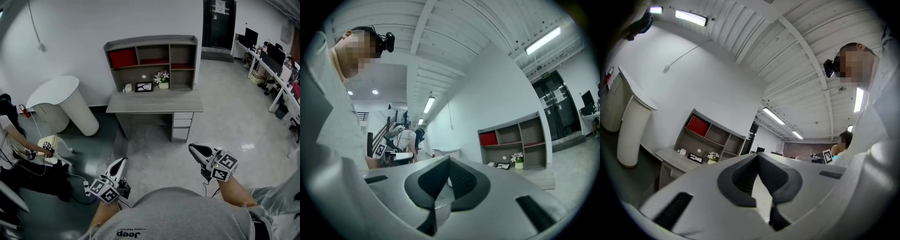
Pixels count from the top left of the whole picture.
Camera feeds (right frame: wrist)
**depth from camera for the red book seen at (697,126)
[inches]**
Approximately 30.1 in

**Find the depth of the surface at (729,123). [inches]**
Approximately 44.3 in

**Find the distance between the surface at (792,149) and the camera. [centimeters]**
Approximately 465.9 cm

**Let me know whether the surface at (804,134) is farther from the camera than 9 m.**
No

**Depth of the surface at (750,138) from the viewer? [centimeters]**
Approximately 389.7 cm

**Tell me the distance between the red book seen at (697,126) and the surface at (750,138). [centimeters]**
Approximately 333.8 cm

